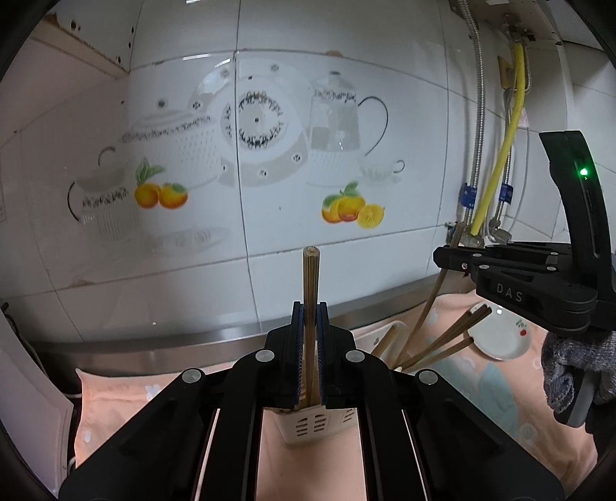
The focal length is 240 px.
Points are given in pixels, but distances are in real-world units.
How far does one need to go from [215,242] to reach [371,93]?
27.2cm

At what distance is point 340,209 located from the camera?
30.7 centimetres

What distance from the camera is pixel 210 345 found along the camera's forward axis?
295 mm

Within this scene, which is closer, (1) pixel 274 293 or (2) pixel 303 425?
(2) pixel 303 425

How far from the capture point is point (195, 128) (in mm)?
205

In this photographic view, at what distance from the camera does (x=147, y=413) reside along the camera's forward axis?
0.04 metres

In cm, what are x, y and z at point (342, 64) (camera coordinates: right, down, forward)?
(3.9, -22.4, 22.2)

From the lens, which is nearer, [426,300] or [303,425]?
[303,425]

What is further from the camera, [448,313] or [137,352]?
[448,313]

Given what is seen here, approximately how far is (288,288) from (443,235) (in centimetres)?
30.8

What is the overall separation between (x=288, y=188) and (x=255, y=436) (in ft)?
0.83

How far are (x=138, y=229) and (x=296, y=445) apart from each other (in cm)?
34.9

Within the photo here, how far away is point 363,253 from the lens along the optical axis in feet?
1.16

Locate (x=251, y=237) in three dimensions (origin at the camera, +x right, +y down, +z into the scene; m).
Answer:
(-0.071, -0.014, 0.281)

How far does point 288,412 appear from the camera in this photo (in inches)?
7.31

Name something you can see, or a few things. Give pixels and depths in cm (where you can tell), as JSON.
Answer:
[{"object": "peach cloth", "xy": [123, 401]}, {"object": "tiled wall", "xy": [270, 239], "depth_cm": 29.1}, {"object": "pale wooden chopstick", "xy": [310, 293], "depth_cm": 11.3}]

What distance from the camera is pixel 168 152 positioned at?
0.20m

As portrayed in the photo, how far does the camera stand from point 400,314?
405 millimetres
